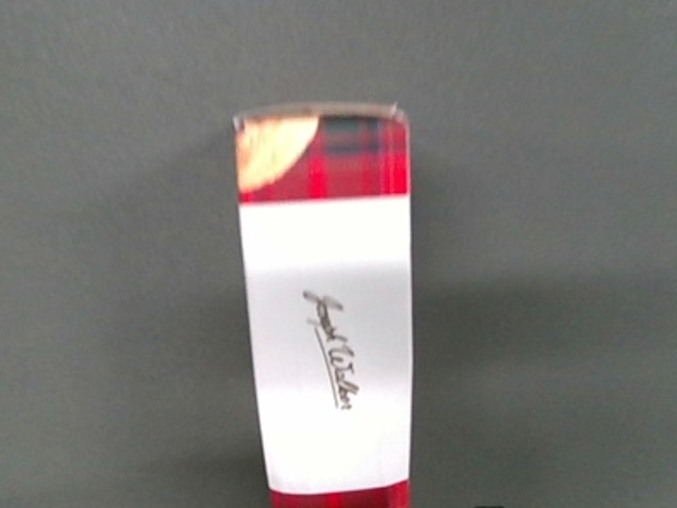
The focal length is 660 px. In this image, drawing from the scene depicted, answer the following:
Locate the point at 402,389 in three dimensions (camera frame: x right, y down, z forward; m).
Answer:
(0.016, 0.035, 0.169)

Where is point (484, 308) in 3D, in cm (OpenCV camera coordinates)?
(5.5, 2.1, 25.0)

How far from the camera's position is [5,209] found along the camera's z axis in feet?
0.757

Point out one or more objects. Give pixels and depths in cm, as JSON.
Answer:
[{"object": "red cookie box", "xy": [327, 341], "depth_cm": 16.4}]

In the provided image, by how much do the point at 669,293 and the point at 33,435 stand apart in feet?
0.817

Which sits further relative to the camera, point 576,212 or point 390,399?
point 576,212

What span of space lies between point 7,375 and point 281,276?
143mm

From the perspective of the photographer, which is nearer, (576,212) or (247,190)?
(247,190)

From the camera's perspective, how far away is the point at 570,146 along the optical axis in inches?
9.47

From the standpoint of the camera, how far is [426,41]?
0.230 meters

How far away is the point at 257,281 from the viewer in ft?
0.525

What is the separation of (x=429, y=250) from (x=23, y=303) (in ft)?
0.491

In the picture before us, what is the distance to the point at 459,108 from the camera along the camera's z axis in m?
0.235

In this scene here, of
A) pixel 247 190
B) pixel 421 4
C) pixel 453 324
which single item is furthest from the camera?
pixel 453 324

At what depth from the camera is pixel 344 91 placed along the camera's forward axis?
0.757 feet

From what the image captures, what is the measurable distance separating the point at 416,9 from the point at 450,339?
118mm

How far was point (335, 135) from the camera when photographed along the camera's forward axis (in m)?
0.155

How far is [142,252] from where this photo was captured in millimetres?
237
